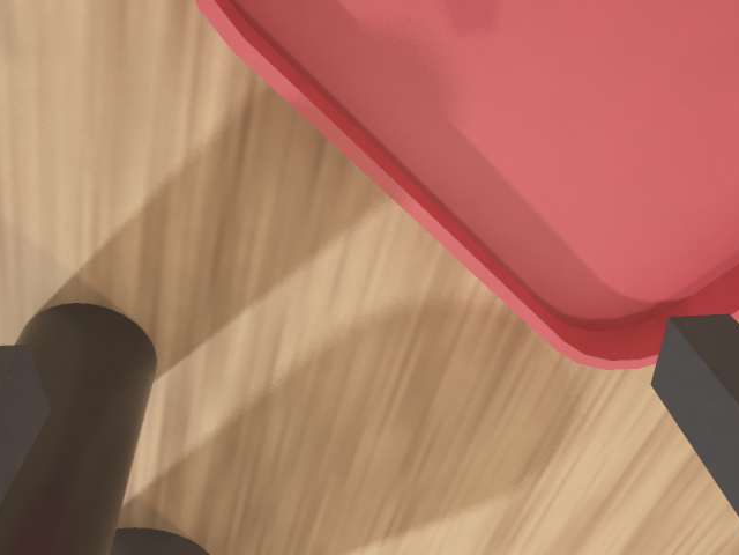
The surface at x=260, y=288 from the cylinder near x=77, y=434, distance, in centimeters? 5.4 cm
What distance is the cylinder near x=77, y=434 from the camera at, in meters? 0.125 m
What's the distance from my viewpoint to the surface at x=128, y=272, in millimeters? 153 mm
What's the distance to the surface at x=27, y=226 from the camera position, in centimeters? 14.4 cm
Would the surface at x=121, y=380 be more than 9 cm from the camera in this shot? yes
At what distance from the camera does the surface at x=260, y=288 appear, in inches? 6.3 in
